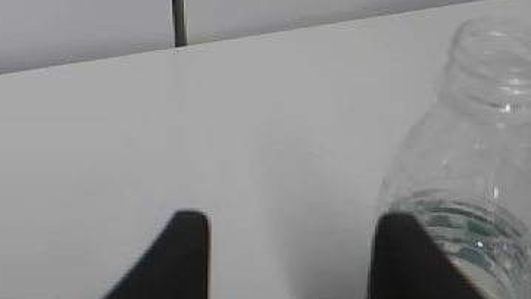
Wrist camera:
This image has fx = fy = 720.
Quick one: lateral offset from the jaws to the bottle at pixel column 468, row 183? (in centimetres)
Answer:
Something like 5.2 centimetres to the right.
Depth estimate for the bottle at pixel column 468, row 183, please. (in centimetres)
Answer:
I'd say 21.7 centimetres.
